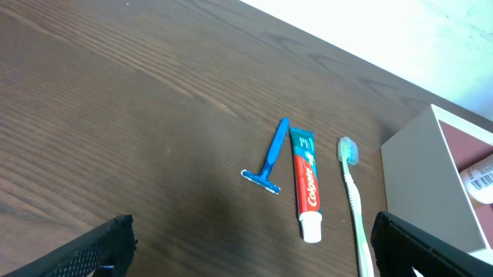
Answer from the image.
**Which way, up or down in the image, would the blue razor at 259,179 have to slide to end up at the toothpaste tube at 302,137? Return JSON.**
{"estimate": "up"}

**To reach the toothbrush at 348,156, which way would the blue razor at 259,179 need to slide across the image, right or left? Return JSON.**
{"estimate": "right"}

**is a 1 cm opening between the fingers wide enough for the toothpaste tube at 302,137? Return JSON.**
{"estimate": false}

**where is the toothpaste tube at 302,137 relative to the toothbrush at 348,156 in camera left/right, up/down, forward/back terms? Use centimeters. Roughly is fine. Positive means right and down and forward. Return JSON.**
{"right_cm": -6, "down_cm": -2, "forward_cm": -1}

